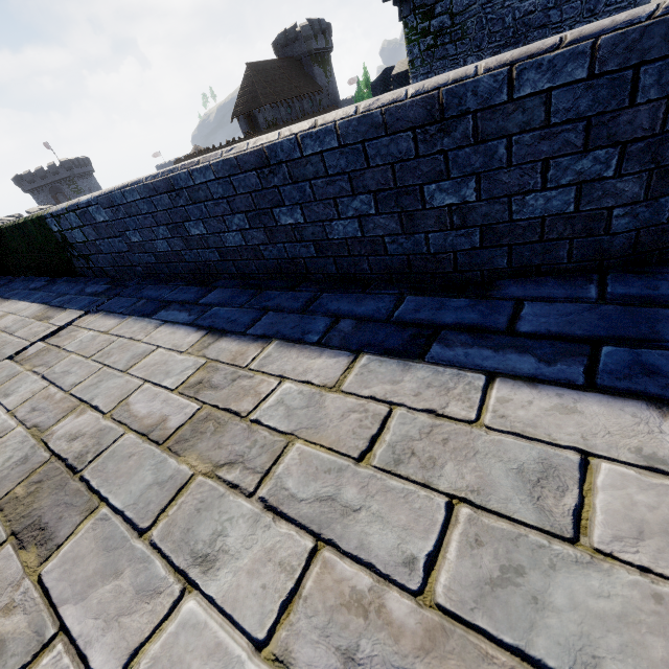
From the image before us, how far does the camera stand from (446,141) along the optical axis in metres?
1.60

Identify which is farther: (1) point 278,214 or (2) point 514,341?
(1) point 278,214

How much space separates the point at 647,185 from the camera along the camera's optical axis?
1459mm

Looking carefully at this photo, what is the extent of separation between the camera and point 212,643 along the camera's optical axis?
2.90 ft

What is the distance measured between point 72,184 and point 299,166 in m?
92.9

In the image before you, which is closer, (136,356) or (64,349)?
(136,356)

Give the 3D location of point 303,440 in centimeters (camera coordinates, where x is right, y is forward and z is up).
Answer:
(-13, 139, -44)

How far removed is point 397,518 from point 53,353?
3401 mm

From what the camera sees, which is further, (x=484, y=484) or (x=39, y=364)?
(x=39, y=364)

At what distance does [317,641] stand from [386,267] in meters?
1.86

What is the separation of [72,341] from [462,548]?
3.53 m

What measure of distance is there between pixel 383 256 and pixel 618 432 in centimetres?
149

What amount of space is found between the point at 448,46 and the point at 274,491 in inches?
702

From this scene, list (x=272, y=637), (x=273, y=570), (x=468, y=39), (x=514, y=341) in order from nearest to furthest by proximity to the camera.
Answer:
(x=272, y=637) → (x=273, y=570) → (x=514, y=341) → (x=468, y=39)

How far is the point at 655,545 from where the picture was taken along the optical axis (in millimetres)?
805

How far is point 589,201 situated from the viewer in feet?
5.08

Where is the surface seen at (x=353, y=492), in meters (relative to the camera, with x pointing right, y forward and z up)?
(0.06, 1.11, -0.53)

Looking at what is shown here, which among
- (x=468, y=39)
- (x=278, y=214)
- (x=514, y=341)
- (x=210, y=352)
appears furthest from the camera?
(x=468, y=39)

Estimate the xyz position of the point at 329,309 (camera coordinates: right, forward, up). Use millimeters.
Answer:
(-31, 2188, 161)

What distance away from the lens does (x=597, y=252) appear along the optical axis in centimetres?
166

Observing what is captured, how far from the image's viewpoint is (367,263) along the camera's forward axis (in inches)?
89.1

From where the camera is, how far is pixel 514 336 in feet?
5.02

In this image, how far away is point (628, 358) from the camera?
124 centimetres
